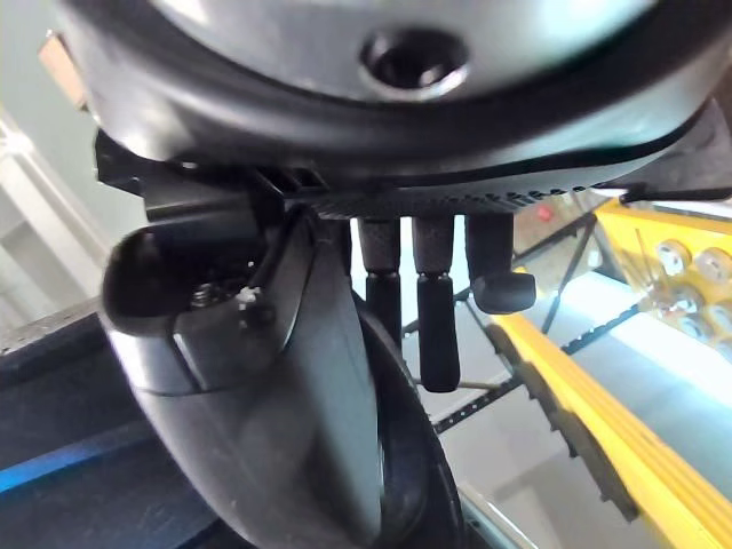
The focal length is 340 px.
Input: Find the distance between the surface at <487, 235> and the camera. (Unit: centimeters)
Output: 14.6 cm
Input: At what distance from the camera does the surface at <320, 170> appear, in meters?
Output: 0.064 m
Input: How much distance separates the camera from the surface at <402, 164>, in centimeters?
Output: 6.1 cm
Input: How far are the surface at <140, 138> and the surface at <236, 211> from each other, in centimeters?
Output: 1.9 cm
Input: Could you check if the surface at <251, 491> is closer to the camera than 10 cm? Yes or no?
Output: yes
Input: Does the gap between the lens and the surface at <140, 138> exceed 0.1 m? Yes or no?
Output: no
